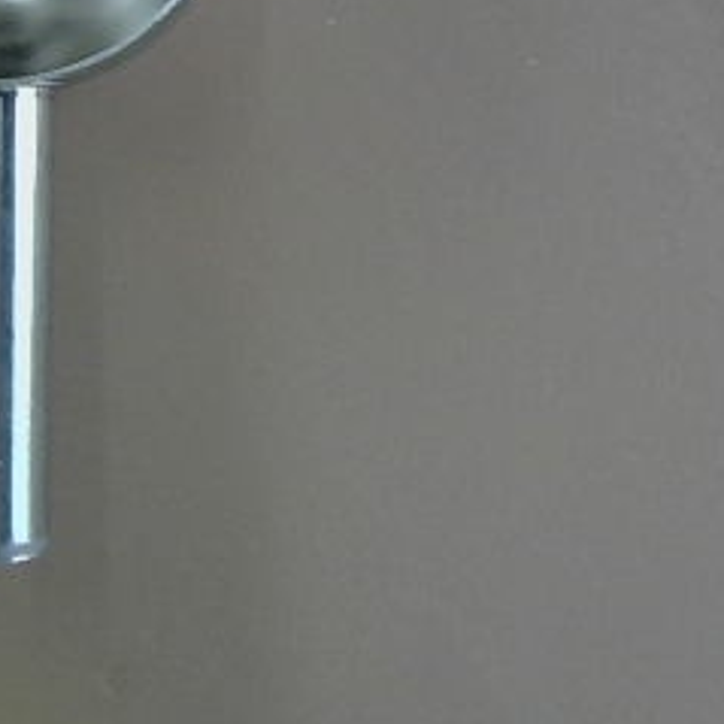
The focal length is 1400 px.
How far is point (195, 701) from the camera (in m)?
0.341
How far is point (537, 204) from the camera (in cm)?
32.2
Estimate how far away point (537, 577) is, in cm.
33.4
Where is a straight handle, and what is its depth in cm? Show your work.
Pixel: (1, 322)
Edge pixels: (3, 92), (3, 561)
Size in pixels = 561 - 92 = 469 px
Real size ~ 9.6 cm
Depth = focal length * real size / size in pixels = 1400 * 9.6 / 469 = 28.7 cm
